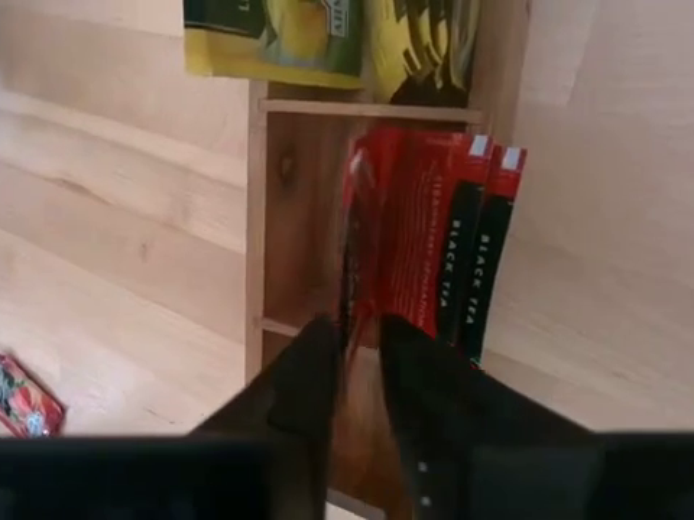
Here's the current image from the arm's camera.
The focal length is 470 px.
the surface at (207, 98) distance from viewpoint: 21.9 cm
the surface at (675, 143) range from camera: 15.1 cm
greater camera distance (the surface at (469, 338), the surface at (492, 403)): the surface at (469, 338)
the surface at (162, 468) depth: 3.4 cm
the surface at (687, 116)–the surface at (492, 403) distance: 13.3 cm
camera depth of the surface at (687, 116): 14.8 cm
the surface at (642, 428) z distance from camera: 17.4 cm
